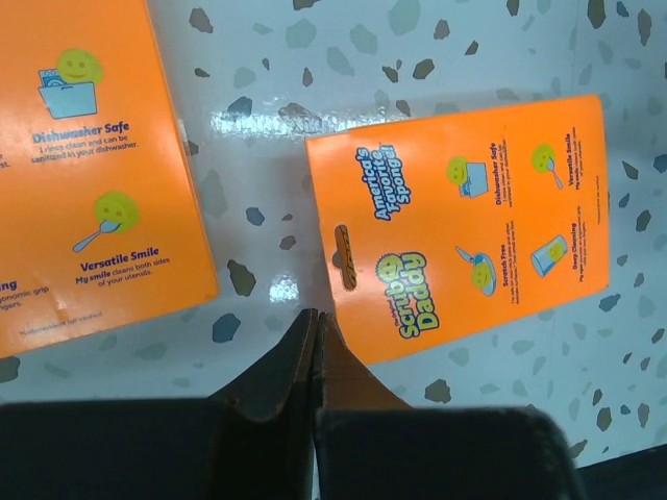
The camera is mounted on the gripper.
Q1. Give me the depth of the point at (364, 240). A rough figure will do. Spell it out.
A1. one hundred sixty-eight millimetres

Q2. Which one is more distant from the lens: the point at (397, 393) or the point at (225, 351)?
A2. the point at (397, 393)

Q3. Does the point at (476, 81) or the point at (336, 179) sit farther from the camera?
A3. the point at (476, 81)

Q4. Tell me the distance from the viewpoint to the point at (346, 222). A rough figure will do. Spell it out.
A4. one hundred sixty-five millimetres

